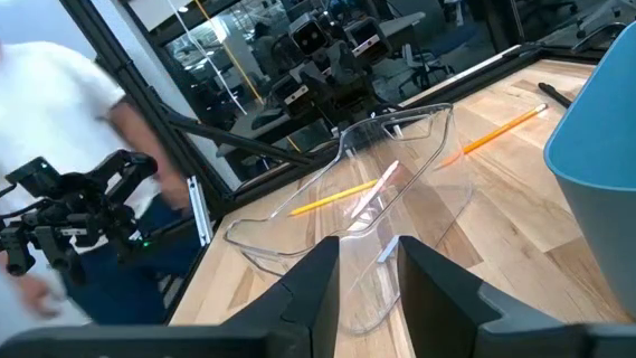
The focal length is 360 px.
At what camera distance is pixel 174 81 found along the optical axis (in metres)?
3.160

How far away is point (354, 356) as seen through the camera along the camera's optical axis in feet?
0.985

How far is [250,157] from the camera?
0.847 metres

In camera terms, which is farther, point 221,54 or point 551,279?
point 221,54

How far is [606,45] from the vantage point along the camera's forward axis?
0.562 meters

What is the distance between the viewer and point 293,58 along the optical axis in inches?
22.00

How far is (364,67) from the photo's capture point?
560 mm

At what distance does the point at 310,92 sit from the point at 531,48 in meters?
0.489

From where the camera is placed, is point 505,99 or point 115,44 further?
point 115,44

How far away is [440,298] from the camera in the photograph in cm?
7.1

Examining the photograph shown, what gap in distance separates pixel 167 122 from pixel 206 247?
25.7 centimetres

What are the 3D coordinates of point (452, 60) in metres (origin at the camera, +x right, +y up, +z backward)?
(1.231, 1.078, -3.277)

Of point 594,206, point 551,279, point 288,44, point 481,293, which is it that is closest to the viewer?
point 481,293

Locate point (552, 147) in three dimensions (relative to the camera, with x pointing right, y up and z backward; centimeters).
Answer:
(13.6, 1.8, -20.2)

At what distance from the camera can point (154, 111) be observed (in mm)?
718

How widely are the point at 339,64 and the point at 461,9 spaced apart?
3.262m

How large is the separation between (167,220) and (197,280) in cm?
36.7

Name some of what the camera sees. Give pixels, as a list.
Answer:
- white shirt (30, 99)
